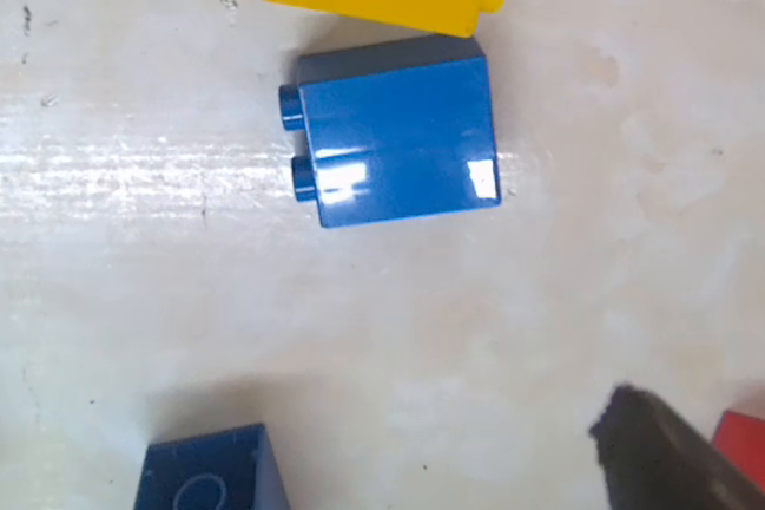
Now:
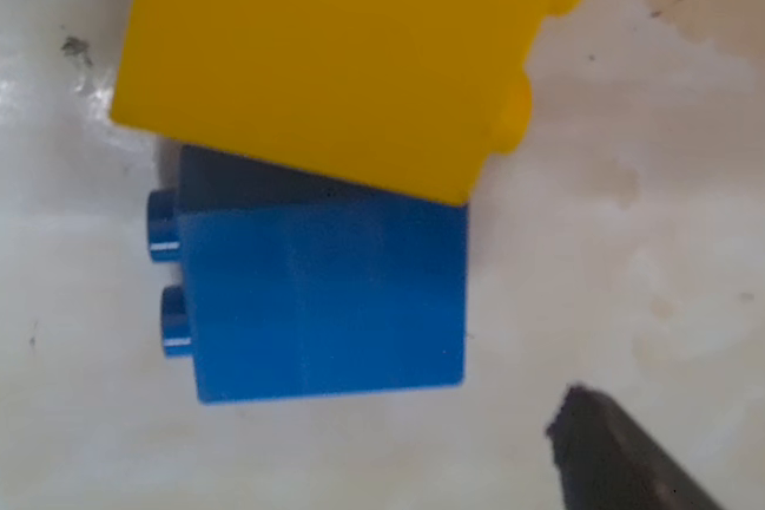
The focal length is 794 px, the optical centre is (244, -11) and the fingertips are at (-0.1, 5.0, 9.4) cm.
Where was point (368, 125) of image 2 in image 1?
out of view
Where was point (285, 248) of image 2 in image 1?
[371, 104]
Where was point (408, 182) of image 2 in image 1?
[433, 25]
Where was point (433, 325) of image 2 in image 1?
[476, 155]
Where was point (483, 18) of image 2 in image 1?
out of view
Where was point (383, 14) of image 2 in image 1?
out of view
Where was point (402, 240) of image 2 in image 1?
[446, 91]
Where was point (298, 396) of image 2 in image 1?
[391, 221]
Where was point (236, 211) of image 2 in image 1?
[337, 81]
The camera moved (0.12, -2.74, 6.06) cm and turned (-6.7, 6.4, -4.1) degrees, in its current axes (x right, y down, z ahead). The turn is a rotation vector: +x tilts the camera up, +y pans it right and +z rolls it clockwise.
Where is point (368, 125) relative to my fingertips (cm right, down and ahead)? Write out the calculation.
In image 1: out of view, so can't triangulate
Depth by eye: about 7.9 cm
Right of the camera = (x - centre x) * depth / focal length = (368 - 244) * 7.9 / 794 = 1.2 cm
Down from the camera = (y - centre y) * depth / focal length = (125 - (-11)) * 7.9 / 794 = 1.4 cm
From the fingertips = (right, down, depth) - fingertips = (1.2, 1.4, 7.9) - (-0.1, 5.0, 9.4) = (1.3, -3.6, -1.5) cm
Would closing now pinch that exact spot? no
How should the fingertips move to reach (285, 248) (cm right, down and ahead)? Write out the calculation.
In image 1: (371, 104)
Lens distortion: small
Corrected for the turn = (371, 104) rotated by (6.7, -6.4, 4.1) degrees = (275, 15)
Shift in y = 15 - 248 = -233 px
Pixels from centre = 15 - (-11) = 26 px
Depth = (focal length * move down - pixels from centre * move ahead) / shift = (794 * (-2.74) - 26 * 6.06) / (-233) = (-2175.56 - 157.56) / (-233) = -2333.12 / (-233) = 10.0 cm
Right of the camera: about 0.5 cm
Down from the camera: about 3.1 cm
From the fingertips = (right, down, depth) - fingertips = (0.5, 3.1, 10.0) - (-0.1, 5.0, 9.4) = (0.6, -1.9, 0.6) cm
Would closing now pinch that exact spot? maybe
